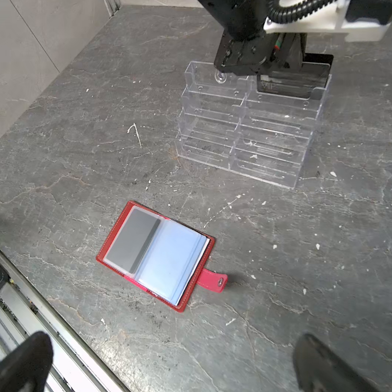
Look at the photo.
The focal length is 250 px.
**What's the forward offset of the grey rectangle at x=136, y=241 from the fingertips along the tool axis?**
10.0 in

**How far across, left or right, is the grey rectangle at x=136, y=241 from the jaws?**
Left: 2.2 in

